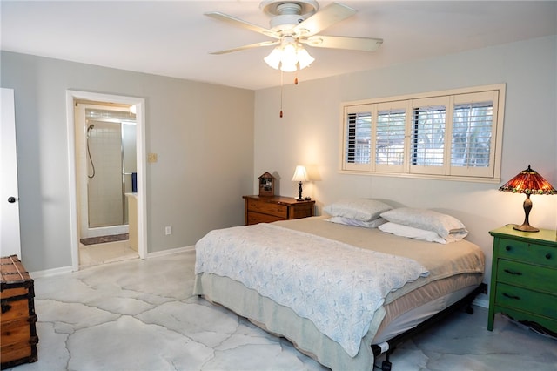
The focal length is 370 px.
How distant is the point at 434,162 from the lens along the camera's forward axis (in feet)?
12.1

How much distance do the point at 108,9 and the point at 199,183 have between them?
293cm

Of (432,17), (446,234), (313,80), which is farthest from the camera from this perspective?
(313,80)

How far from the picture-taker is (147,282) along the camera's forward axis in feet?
12.7

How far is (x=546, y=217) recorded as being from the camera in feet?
9.95

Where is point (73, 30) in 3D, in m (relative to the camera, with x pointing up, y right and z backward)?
(1.24, -1.64, -2.94)

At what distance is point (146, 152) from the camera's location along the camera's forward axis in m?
4.63

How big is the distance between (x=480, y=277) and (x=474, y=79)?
1798mm

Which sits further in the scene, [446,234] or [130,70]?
[130,70]

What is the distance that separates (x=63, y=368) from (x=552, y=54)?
14.0ft

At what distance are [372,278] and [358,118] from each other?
2.59m

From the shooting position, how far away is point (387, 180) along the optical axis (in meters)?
4.09

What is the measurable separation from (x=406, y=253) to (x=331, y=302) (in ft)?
2.65

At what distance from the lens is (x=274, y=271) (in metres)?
2.64

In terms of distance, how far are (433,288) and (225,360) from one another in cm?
150

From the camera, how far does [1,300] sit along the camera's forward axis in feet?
7.50

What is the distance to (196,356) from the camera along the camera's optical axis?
2471 mm

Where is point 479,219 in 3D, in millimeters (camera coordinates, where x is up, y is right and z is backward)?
(-310, 1861, -3395)

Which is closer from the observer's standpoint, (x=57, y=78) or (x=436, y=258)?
(x=436, y=258)

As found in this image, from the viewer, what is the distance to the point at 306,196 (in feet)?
16.5

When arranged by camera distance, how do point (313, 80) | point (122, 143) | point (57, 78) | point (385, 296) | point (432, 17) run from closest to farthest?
point (385, 296)
point (432, 17)
point (57, 78)
point (313, 80)
point (122, 143)

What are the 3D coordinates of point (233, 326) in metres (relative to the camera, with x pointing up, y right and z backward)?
(-1.12, -0.36, -2.92)

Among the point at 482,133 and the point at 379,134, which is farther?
the point at 379,134
